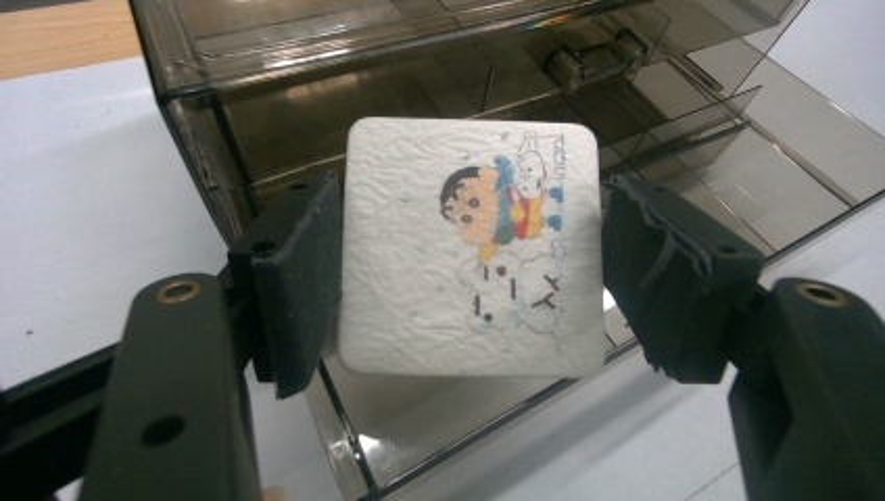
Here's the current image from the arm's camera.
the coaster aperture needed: 5.1 cm
